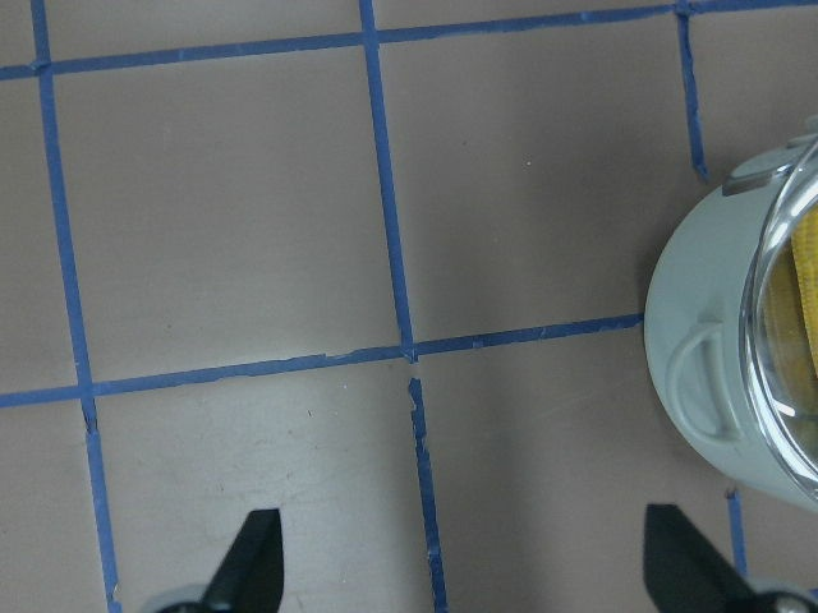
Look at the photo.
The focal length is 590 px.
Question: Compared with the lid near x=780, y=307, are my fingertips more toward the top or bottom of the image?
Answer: The fingertips are closer to the bottom edge than the lid near x=780, y=307.

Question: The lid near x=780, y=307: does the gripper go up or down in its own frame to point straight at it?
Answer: For pointing at the lid near x=780, y=307, the required vertical shift in the tool frame is up.

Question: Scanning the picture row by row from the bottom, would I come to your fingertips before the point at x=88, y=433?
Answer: Yes.

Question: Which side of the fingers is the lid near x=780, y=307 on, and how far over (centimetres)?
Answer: Roughly 25.3 cm to the right for the lid near x=780, y=307.

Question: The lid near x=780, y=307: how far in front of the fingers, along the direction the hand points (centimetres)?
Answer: I'd say 27.7 cm.

